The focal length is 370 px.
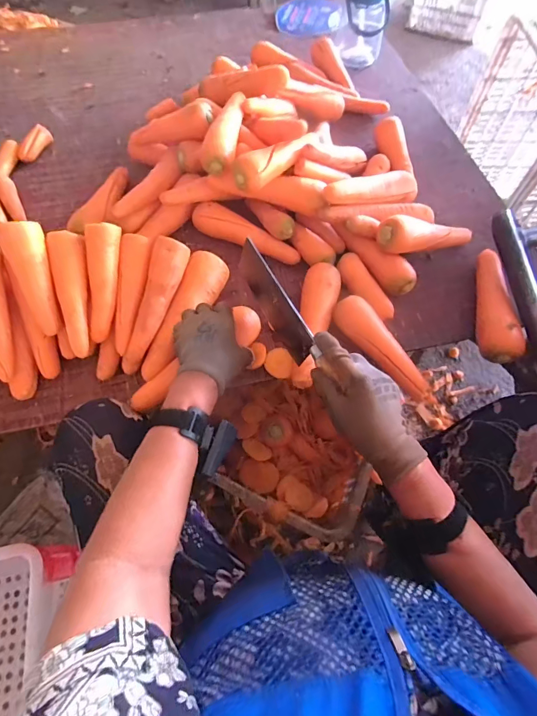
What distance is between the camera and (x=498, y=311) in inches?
21.79

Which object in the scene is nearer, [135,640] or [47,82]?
[135,640]

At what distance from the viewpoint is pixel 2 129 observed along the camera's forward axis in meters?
0.82

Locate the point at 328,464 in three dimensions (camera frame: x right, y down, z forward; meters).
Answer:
(0.107, 0.188, 0.669)

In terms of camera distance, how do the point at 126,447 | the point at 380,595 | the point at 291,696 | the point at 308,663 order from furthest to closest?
the point at 126,447
the point at 380,595
the point at 308,663
the point at 291,696

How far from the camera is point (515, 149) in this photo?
0.99m

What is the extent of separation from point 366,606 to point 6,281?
1.936 feet

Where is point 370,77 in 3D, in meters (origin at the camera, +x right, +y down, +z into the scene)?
(0.253, -0.695, 0.879)

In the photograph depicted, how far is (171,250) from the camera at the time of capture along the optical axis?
543mm

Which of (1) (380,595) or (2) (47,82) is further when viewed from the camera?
(2) (47,82)

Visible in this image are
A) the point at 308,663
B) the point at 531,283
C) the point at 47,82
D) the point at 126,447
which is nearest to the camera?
the point at 308,663

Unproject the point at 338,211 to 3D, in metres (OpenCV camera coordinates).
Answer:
(0.120, -0.251, 0.618)

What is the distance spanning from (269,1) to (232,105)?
1.51 m

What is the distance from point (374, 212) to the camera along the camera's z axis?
0.62 metres

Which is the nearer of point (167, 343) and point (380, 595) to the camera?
point (380, 595)

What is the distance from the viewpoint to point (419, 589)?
0.34m

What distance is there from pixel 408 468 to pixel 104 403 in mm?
376

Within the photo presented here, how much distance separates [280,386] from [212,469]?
0.28 m

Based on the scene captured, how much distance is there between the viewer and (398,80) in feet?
2.87

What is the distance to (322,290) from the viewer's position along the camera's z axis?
580 mm

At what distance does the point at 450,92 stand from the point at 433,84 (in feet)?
0.24

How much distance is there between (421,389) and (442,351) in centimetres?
48.6

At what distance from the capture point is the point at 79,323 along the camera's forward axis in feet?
1.73
